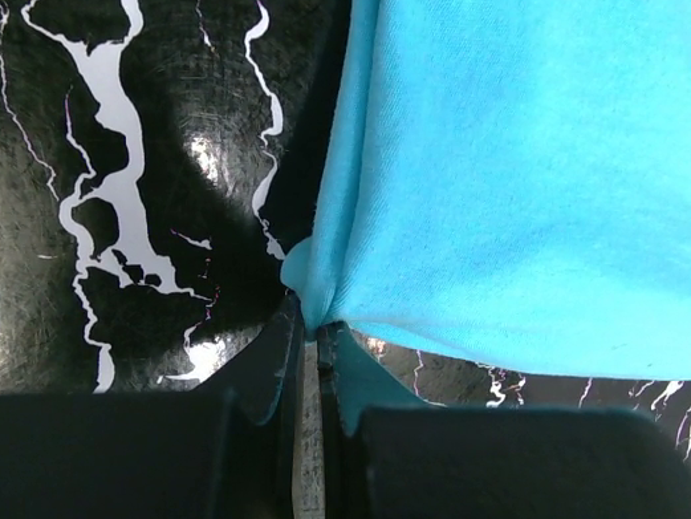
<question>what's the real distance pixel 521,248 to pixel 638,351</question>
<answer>Roughly 7 centimetres.</answer>
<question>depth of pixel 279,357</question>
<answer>Roughly 10 centimetres.</answer>
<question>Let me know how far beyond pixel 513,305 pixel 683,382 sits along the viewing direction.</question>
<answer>Roughly 12 centimetres.</answer>
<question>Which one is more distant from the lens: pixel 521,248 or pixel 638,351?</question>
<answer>Pixel 638,351.</answer>
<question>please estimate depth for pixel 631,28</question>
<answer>Roughly 15 centimetres.</answer>
